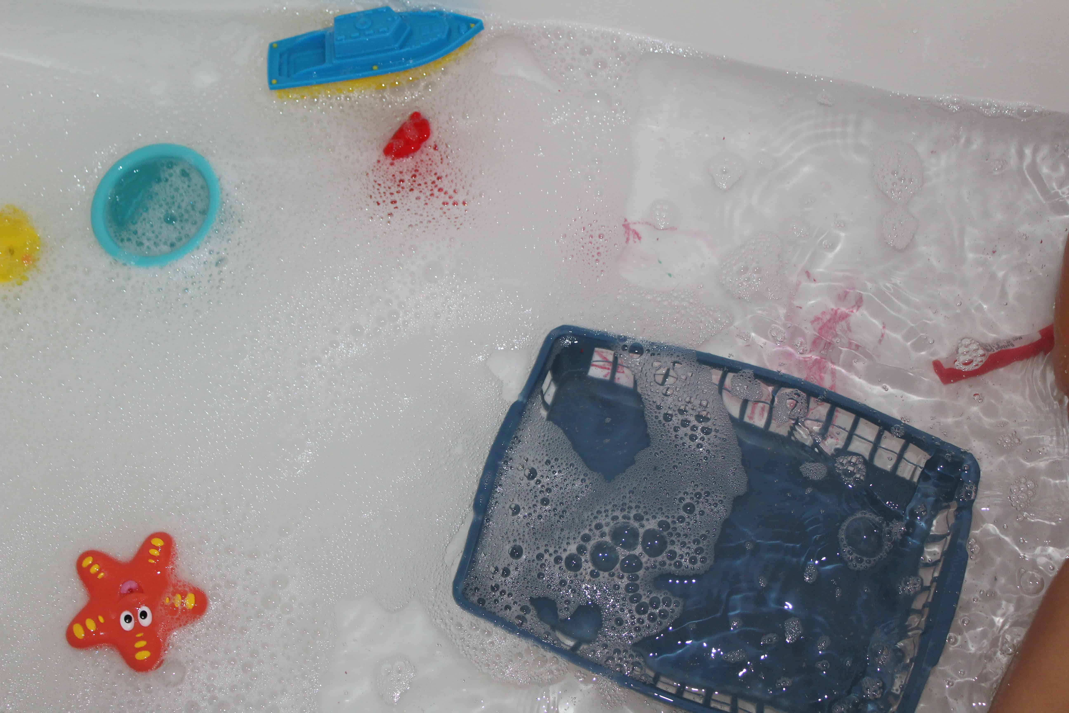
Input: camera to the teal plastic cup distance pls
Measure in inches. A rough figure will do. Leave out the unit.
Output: 23
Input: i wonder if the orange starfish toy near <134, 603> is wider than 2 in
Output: Yes
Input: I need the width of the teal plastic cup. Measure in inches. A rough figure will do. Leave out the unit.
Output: 3
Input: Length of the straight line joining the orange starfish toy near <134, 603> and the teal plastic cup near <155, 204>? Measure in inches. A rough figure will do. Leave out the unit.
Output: 9
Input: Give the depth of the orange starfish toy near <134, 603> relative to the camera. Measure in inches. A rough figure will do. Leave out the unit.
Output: 21
